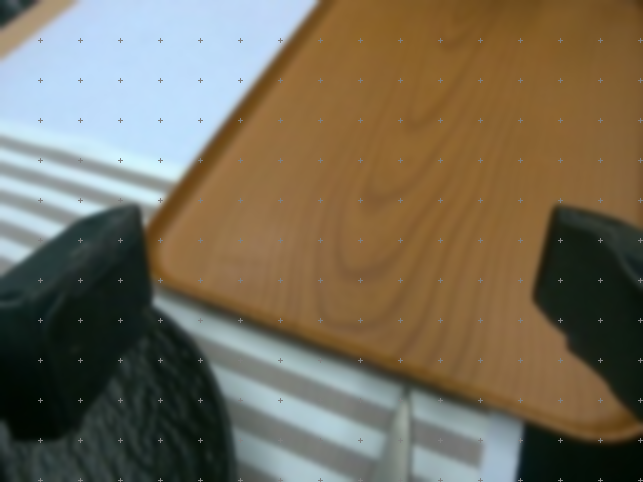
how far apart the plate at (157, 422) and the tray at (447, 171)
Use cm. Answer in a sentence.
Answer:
Taking depth into account, the plate at (157, 422) and the tray at (447, 171) are 21.2 centimeters apart.
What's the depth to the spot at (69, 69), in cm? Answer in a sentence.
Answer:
In this image, the depth of the spot at (69, 69) is roughly 39.4 centimeters.
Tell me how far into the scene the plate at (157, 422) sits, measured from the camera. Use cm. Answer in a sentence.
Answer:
The plate at (157, 422) is at a depth of 19.1 centimeters.
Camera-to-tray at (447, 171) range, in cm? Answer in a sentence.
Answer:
From where the picture was taken, the tray at (447, 171) is about 27.4 centimeters away.
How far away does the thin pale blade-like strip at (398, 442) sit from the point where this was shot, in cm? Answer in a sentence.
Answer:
In camera coordinates, the thin pale blade-like strip at (398, 442) has a depth of 18.5 centimeters.
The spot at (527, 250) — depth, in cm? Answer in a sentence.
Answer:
The spot at (527, 250) has a depth from the camera of 23.7 centimeters.
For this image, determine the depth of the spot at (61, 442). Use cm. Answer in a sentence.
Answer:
The depth at the spot at (61, 442) is 19.3 centimeters.
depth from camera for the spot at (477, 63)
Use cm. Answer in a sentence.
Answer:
The spot at (477, 63) sits 33.4 centimeters from the camera.
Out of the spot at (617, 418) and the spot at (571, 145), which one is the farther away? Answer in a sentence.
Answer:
Checking the spot at (617, 418) against the spot at (571, 145), the farther from the camera turns out to be the spot at (571, 145).
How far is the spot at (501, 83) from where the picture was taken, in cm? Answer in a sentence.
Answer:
The spot at (501, 83) appears at a camera distance of 31.9 centimeters.
